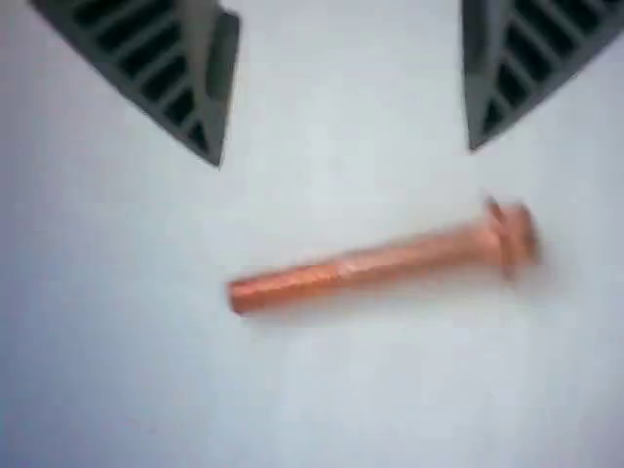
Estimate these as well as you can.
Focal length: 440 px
Estimate depth: the surface at column 21, row 349.
a. 25.1 cm b. 49.4 cm c. 12.8 cm d. 97.2 cm
a

the depth at the surface at column 126, row 324?
a. 72.4 cm b. 42.6 cm c. 25.1 cm d. 123.1 cm
c

Give me the range from the camera to the surface at column 298, row 204.
a. 12.9 cm b. 24.1 cm
b

Give me the range from the camera to the surface at column 614, row 437.
a. 39.8 cm b. 27.0 cm
b

Find the distance between the surface at column 518, row 366 and the camera.
a. 26.0 cm b. 51.4 cm
a

From this vantage point, how far off is the surface at column 592, row 339?
a. 54.2 cm b. 113.9 cm c. 239.5 cm d. 25.8 cm
d

Let me know the depth of the surface at column 578, row 398.
a. 26.4 cm b. 48.4 cm c. 88.6 cm d. 14.4 cm
a

